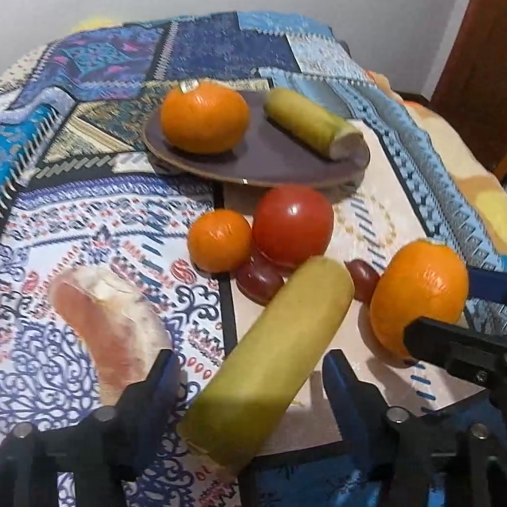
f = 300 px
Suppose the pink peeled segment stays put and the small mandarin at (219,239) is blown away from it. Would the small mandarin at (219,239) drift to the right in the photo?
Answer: yes
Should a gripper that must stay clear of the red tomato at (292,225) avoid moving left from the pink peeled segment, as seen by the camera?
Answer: no
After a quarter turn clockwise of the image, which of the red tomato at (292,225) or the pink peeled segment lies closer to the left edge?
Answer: the pink peeled segment
